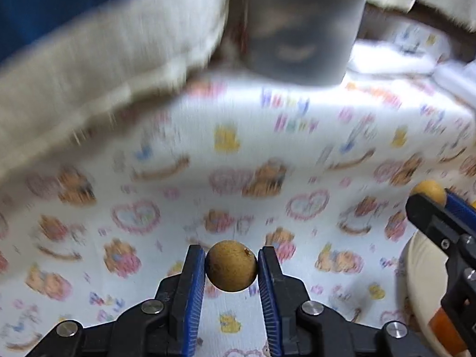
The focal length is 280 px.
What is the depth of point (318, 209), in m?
0.244
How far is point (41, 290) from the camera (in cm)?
19.9
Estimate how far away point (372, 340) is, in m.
0.066
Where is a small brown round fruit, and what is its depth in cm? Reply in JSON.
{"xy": [230, 263], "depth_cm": 12.0}
